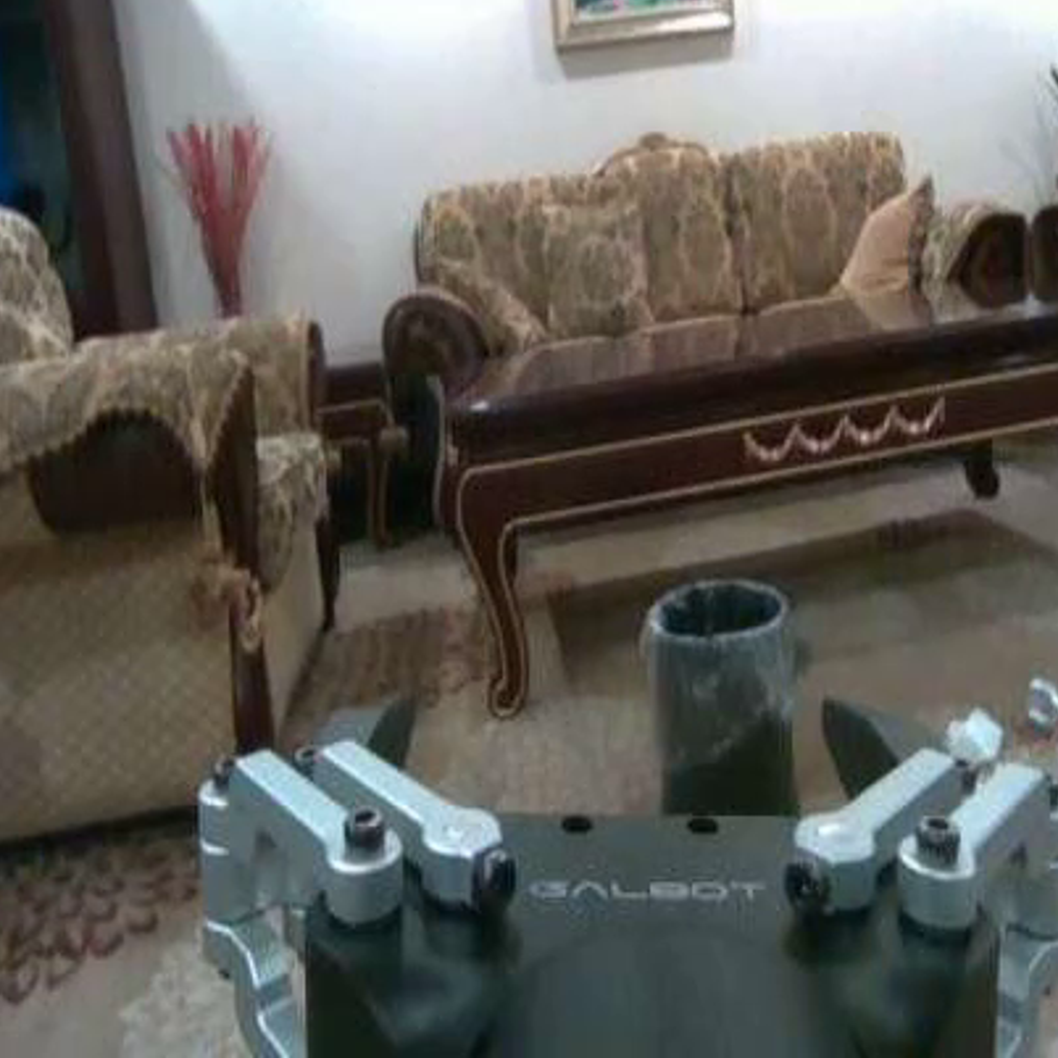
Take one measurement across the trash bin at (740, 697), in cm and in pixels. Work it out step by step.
Actual size ≈ 21.1 cm
Edge pixels: (654, 699), (794, 696)
Size in the image = √((794 - 654)² + (699 - 696)²) = 140 px
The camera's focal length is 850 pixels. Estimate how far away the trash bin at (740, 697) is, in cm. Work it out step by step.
Distance from the camera = focal length × actual size / size in the image = 850 × 21.1 / 140 = 128.1 cm
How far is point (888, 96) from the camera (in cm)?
378.3
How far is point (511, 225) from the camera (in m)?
3.354
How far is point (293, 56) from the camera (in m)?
3.492
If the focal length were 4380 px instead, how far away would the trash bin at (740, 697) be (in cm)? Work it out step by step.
Distance from the camera = focal length × actual size / size in the image = 4380 × 21.1 / 140 = 660.1 cm
